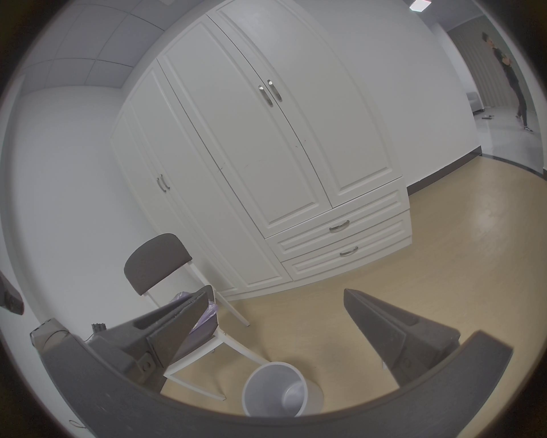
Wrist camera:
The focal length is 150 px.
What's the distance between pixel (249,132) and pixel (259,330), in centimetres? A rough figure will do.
Roughly 110 centimetres
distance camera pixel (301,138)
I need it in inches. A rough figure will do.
Roughly 23 inches
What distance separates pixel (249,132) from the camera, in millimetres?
Roughly 608 millimetres
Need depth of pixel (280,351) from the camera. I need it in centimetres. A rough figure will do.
Roughly 61 centimetres
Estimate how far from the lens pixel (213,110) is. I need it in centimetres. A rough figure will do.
Roughly 58 centimetres
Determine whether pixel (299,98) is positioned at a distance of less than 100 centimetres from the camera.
Yes
